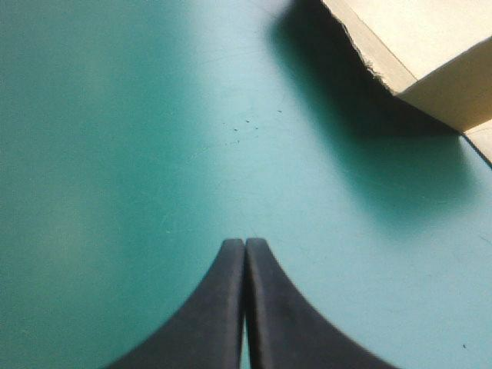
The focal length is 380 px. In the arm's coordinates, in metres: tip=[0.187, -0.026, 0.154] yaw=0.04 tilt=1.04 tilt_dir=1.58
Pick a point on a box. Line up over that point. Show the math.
Box: at (430, 54)
Where the gripper would land: (242, 346)
Gap right in the image: about 0.172 m
Gap up in the image: about 0.235 m
Image right, in the arm's axes = (cos(yaw), sin(yaw)) = (cos(0.04), sin(0.04)) = (0.999, 0.040)
Image up, in the arm's axes = (-sin(yaw), cos(yaw)) = (-0.040, 0.999)
Move = gap right * image right + gap up * image up = 0.172 * (0.999, 0.040) + 0.235 * (-0.040, 0.999) = (0.162, 0.242) m
Goal = tip + move = (0.187, -0.026) + (0.162, 0.242) = (0.349, 0.216) m
Length of the move = sqrt(0.162^2 + 0.242^2) = 0.291 m
Lined up to begin with (within 0.02 m)? 0.291 >= 0.02, so no
